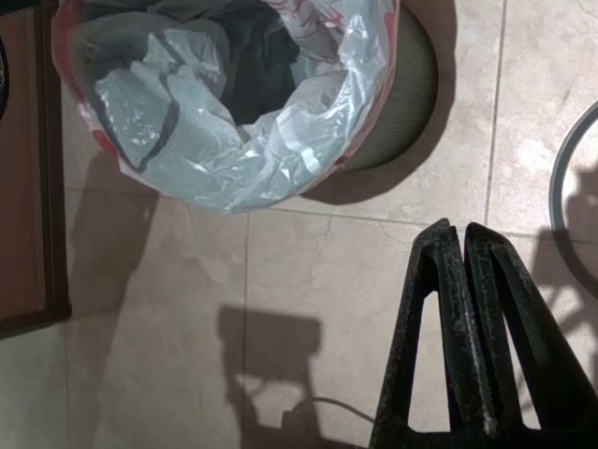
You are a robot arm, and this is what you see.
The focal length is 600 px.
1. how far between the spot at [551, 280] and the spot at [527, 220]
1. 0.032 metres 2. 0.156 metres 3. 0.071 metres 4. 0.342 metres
3
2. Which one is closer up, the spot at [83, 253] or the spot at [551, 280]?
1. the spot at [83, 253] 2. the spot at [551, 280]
2
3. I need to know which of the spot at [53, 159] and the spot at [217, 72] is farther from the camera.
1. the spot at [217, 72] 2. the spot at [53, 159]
2
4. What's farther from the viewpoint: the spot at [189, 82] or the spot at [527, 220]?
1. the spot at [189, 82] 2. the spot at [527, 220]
2
